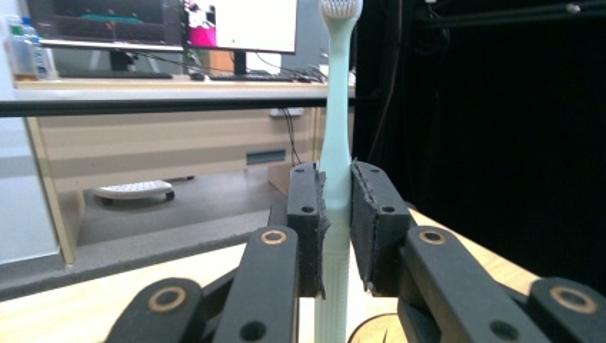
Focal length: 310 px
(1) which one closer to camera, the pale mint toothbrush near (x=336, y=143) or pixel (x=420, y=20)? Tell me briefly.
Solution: The pale mint toothbrush near (x=336, y=143), by the look of it.
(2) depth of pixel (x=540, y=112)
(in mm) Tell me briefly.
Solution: About 1036 mm from the camera.
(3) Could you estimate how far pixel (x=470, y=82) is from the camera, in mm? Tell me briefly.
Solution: Pixel (x=470, y=82) sits about 1243 mm away.
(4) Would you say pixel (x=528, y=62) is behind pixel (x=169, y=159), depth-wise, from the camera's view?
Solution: nope
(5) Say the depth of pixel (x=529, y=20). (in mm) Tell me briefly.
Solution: About 990 mm from the camera.
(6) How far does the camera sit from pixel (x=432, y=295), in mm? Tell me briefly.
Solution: Somewhere near 60 mm.
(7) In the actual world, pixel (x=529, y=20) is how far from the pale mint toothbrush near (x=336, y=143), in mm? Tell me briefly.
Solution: It's about 1242 mm.
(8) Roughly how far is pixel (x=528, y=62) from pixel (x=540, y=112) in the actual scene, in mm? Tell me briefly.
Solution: Around 178 mm.
